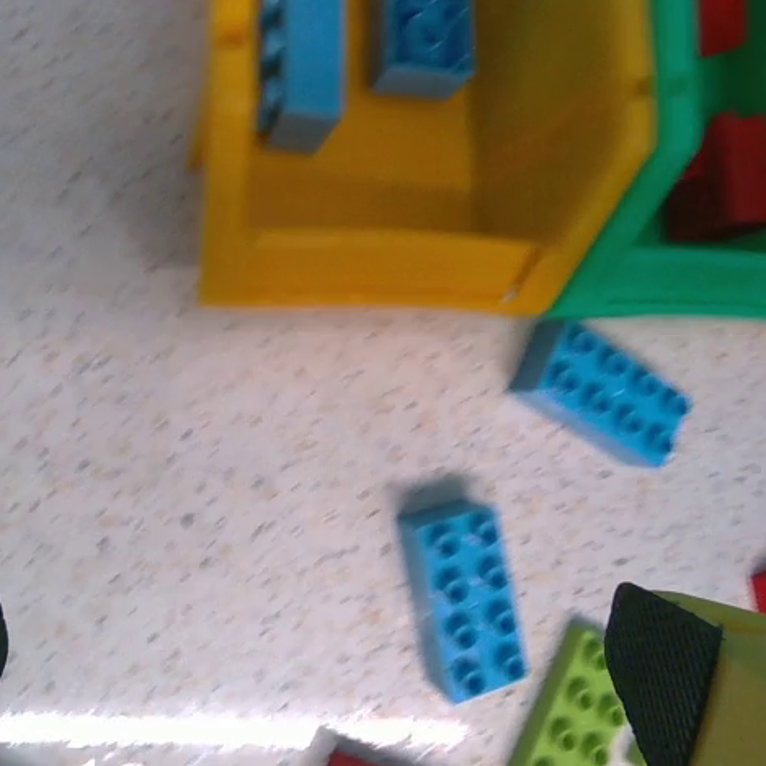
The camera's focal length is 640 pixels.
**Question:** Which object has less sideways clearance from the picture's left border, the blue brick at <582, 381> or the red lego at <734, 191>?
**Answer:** the blue brick

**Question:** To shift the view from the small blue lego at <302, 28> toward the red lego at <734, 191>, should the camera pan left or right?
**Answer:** right

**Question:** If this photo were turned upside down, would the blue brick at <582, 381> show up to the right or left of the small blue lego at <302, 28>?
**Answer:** left

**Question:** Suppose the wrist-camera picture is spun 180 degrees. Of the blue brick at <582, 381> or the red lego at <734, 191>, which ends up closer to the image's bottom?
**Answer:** the red lego

